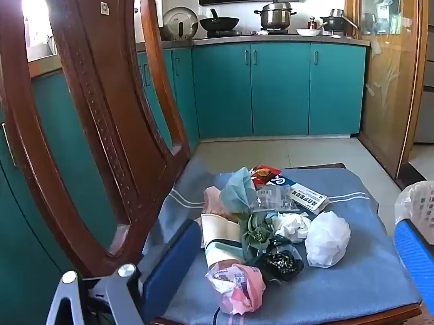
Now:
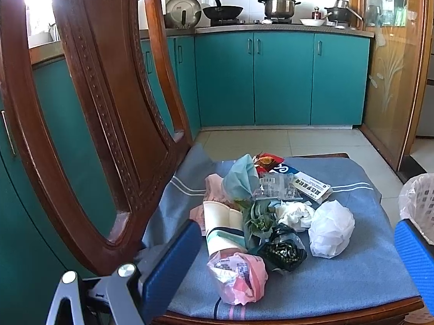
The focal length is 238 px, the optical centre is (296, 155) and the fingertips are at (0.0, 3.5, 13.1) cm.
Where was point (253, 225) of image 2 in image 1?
[250, 237]
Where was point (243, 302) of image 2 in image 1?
[241, 312]
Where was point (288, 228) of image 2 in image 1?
[285, 239]
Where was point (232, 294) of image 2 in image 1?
[230, 303]
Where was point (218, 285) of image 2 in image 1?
[217, 296]
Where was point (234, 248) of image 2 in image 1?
[232, 259]
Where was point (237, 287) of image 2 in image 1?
[235, 297]
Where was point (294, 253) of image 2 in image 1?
[291, 263]
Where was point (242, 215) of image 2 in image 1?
[239, 226]
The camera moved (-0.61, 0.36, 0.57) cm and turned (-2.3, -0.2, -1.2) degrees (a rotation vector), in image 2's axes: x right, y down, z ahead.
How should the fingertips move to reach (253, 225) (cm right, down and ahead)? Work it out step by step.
In image 1: (250, 237)
Lens distortion: small
Corrected for the turn = (250, 237) rotated by (2.3, 0.2, 1.2) degrees = (250, 225)
Shift in x = 250 − 253 = -3 px, too small to triangulate
Depth by eye ≈ 32.1 cm
Right of the camera ≈ -6.2 cm
Down from the camera ≈ 9.9 cm
From the fingertips = (right, down, depth) − fingertips = (-6.2, 9.9, 32.1) − (0.0, 3.5, 13.1) = (-6.2, 6.4, 19.0) cm
Between the fingers? no
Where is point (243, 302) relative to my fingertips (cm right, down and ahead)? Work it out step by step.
In image 1: (241, 312)
Lens distortion: too large to triangulate
Depth by eye ≈ 21.4 cm
Right of the camera ≈ -5.7 cm
Down from the camera ≈ 15.7 cm
From the fingertips = (right, down, depth) − fingertips = (-5.7, 15.7, 21.4) − (0.0, 3.5, 13.1) = (-5.7, 12.2, 8.3) cm
Between the fingers? no
